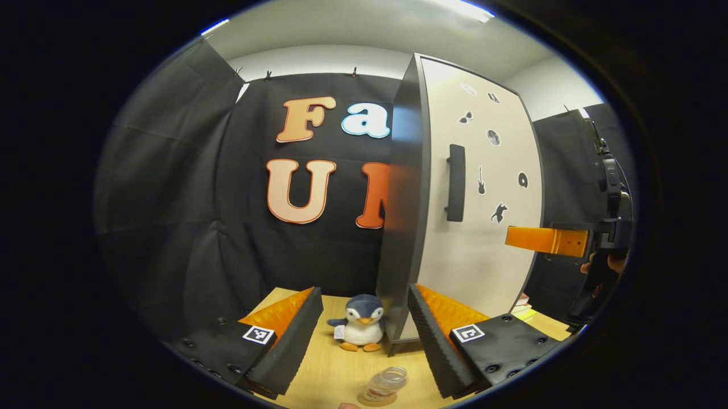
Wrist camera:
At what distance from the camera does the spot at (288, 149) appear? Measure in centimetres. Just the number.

76.7

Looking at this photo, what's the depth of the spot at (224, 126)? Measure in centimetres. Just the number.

66.7

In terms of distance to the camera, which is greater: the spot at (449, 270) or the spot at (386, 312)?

spot at (386, 312)

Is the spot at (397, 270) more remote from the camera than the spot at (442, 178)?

yes

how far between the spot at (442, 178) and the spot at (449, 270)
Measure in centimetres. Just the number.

19.9

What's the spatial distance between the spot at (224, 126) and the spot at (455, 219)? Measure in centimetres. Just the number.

108.7

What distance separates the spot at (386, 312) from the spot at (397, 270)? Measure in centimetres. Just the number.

16.1

